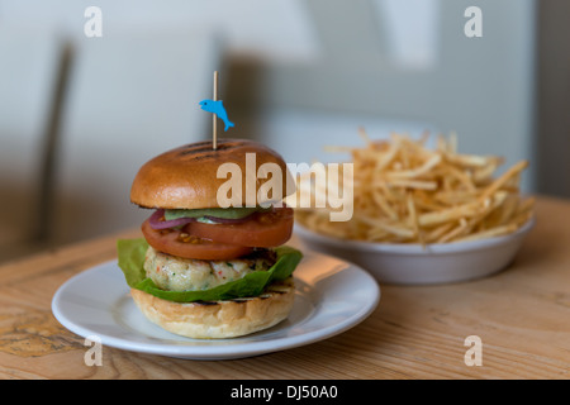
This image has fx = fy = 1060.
Query: How long does the pile of skinny fries @ (424, 194) measure from end to end? A rough figure will do.
Result: About 18 cm.
Query: How wide is the burger @ (212, 241) where the fingers would close on it? A rough figure will do.
Result: About 12 cm.
Query: For this image, determine the depth of the pile of skinny fries @ (424, 194). A rough figure will do.
Result: About 80 cm.
Query: Length of the toasted brioche bun @ (202, 175)? A rough figure will do.
Result: About 10 cm.
Query: how far away is the toasted brioche bun @ (202, 175) from the camera in this shot
A rough figure will do.
Result: About 66 cm.
